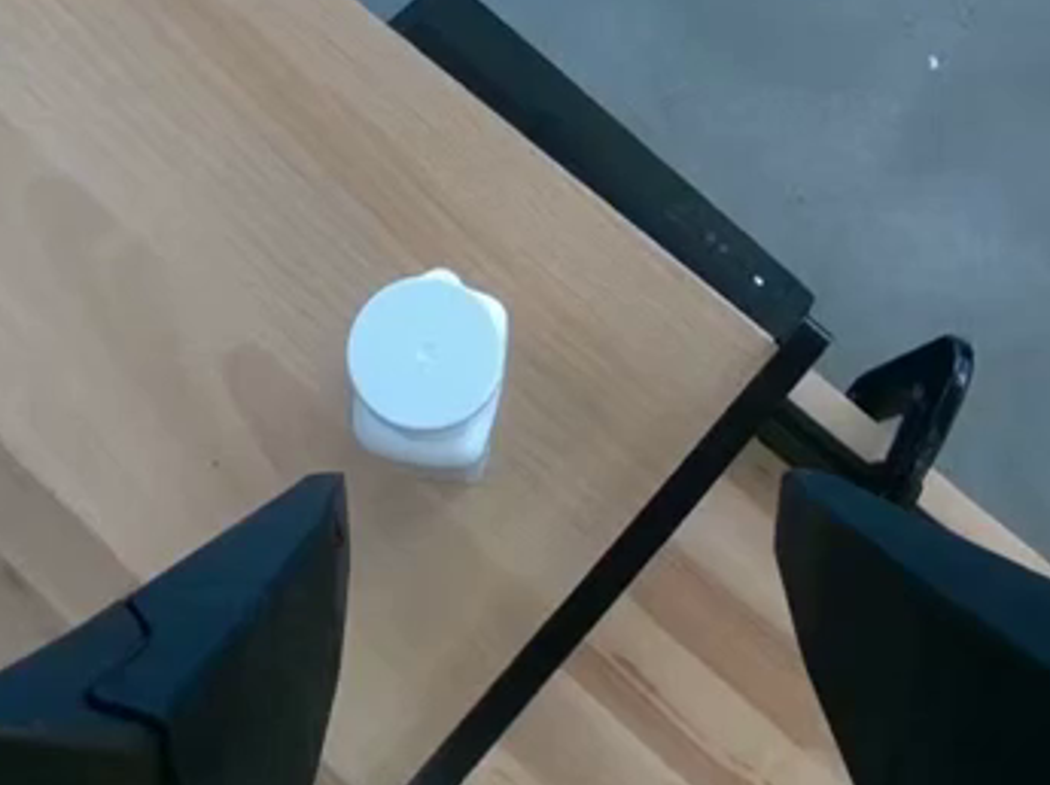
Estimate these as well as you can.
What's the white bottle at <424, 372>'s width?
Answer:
Roughly 3.9cm.
